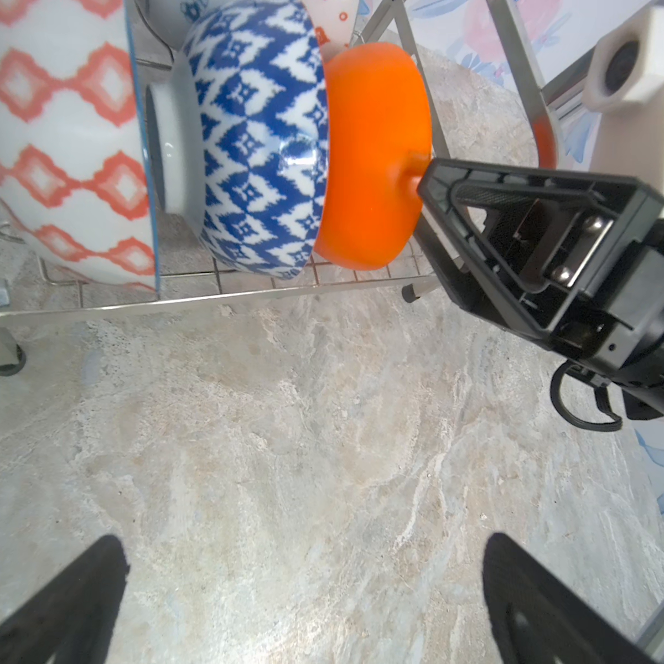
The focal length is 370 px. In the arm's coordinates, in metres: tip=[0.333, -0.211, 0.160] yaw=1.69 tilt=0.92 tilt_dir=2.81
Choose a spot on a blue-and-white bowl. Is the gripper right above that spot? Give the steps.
Blue-and-white bowl: pixel (259, 143)
Going straight down, the gripper lands at: (180, 506)
Gap right in the picture ≈ -0.015 m (measured parallel to the ground, though from here the point appears right of the landing spot)
Gap up in the picture ≈ 0.122 m
Picture right, in the arm's axes = (cos(yaw), sin(yaw)) = (cos(1.69), sin(1.69)) = (-0.119, 0.993)
Picture up, in the arm's axes = (-sin(yaw), cos(yaw)) = (-0.993, -0.119)
Move = gap right × picture right + gap up × picture up = -0.015 × (-0.119, 0.993) + 0.122 × (-0.993, -0.119) = (-0.119, -0.029) m
Goal = tip + move = (0.333, -0.211) + (-0.119, -0.029) = (0.214, -0.240) m
Distance to move = √((-0.119)² + (-0.029)²) = 0.122 m
Lined up (within 0.02 m)? 0.122 ≥ 0.02, so no
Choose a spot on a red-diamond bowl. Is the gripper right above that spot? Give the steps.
Red-diamond bowl: pixel (57, 155)
Going straight down, the gripper lands at: (180, 506)
Gap right in the picture ≈ -0.071 m
Gap up in the picture ≈ 0.094 m
Picture right, in the arm's axes = (cos(yaw), sin(yaw)) = (cos(1.69), sin(1.69)) = (-0.119, 0.993)
Picture up, in the arm's axes = (-sin(yaw), cos(yaw)) = (-0.993, -0.119)
Move = gap right × picture right + gap up × picture up = -0.071 × (-0.119, 0.993) + 0.094 × (-0.993, -0.119) = (-0.085, -0.082) m
Goal = tip + move = (0.333, -0.211) + (-0.085, -0.082) = (0.248, -0.293) m
Distance to move = √((-0.085)² + (-0.082)²) = 0.118 m
Lined up (within 0.02 m)? 0.118 ≥ 0.02, so no
